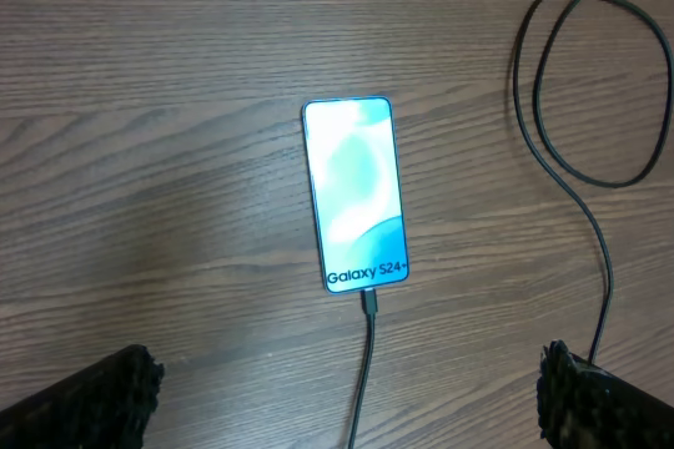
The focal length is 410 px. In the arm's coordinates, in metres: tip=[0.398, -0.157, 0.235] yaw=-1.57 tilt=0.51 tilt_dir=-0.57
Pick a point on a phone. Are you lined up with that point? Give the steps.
Phone: at (350, 137)
Spot straight below the gripper: (263, 257)
Offset right in the picture: about 0.068 m
Offset up in the picture: about 0.098 m
Picture right, in the arm's axes = (cos(yaw), sin(yaw)) = (cos(-1.57), sin(-1.57)) = (0.001, -1.000)
Picture up, in the arm's axes = (-sin(yaw), cos(yaw)) = (1.000, 0.001)
Move = offset right * picture right + offset up * picture up = 0.068 * (0.001, -1.000) + 0.098 * (1.000, 0.001) = (0.098, -0.068) m
Target = tip + move = (0.398, -0.157) + (0.098, -0.068) = (0.496, -0.225) m
Length of the move = sqrt(0.098^2 + (-0.068)^2) = 0.119 m
Lined up (within 0.02 m)? 0.119 >= 0.02, so no
